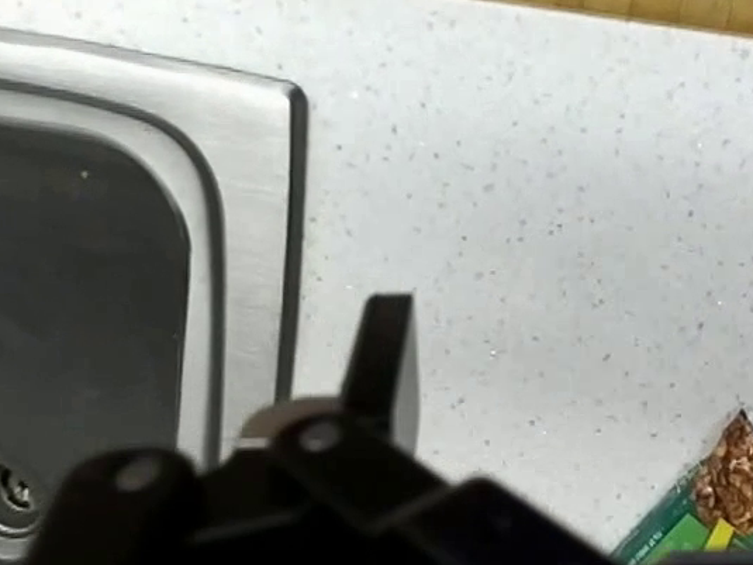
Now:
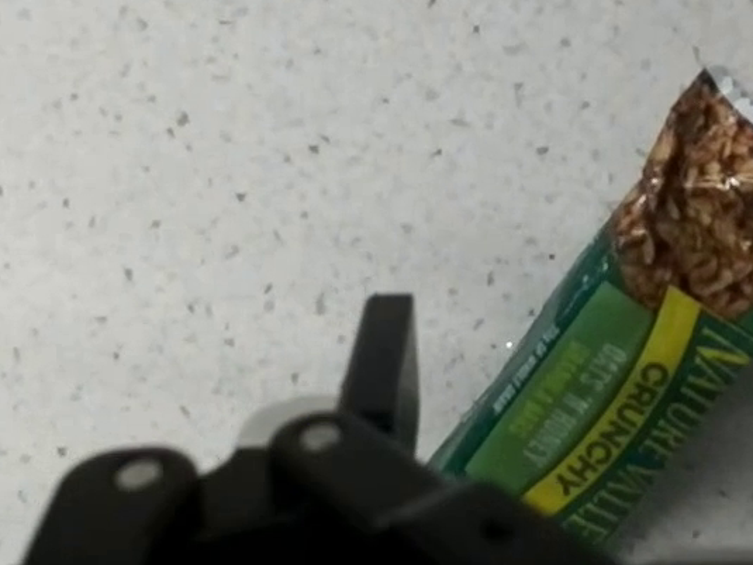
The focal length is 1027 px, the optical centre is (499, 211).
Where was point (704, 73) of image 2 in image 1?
[741, 409]
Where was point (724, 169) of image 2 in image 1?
[749, 461]
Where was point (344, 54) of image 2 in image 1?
[555, 378]
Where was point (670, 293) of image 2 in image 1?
[719, 522]
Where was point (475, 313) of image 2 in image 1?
[607, 512]
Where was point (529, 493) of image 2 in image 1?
out of view
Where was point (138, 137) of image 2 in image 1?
[435, 407]
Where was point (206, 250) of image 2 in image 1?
[463, 467]
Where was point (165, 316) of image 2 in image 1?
hidden
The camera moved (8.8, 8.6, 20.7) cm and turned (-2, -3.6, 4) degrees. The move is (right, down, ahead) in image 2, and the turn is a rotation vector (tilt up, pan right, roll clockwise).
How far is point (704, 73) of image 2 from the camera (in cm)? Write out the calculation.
In image 1: (741, 409)
Lens distortion: small
Without the rotation = (741, 409) rotated by (2, 3.6, -4) degrees = (821, 355)
Shift in y = 355 − 73 = 282 px
Pixels from centre = 355 − 211 = 144 px
Depth = (focal length × move down − pixels from centre × move ahead) / shift = (1027 × 8.6 − 144 × 20.7) / 282 = (8832.2 − 2980.8) / 282 = 5851.4 / 282 = 20.7 cm
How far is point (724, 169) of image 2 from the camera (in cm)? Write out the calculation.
In image 1: (749, 461)
Lens distortion: small
Without the rotation = (749, 461) rotated by (2, 3.6, -4) degrees = (832, 407)
Shift in y = 407 − 169 = 238 px
Pixels from centre = 407 − 211 = 196 px
Depth = (focal length × move down − pixels from centre × move ahead) / shift = (1027 × 8.6 − 196 × 20.7) / 238 = (8832.2 − 4057.2) / 238 = 4775 / 238 = 20.1 cm
